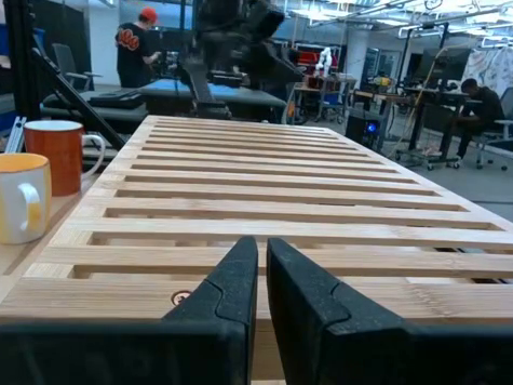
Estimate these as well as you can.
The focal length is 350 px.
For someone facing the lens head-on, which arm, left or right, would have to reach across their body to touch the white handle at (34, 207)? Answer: left
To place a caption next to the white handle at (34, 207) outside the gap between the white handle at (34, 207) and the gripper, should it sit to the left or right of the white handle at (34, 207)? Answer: left
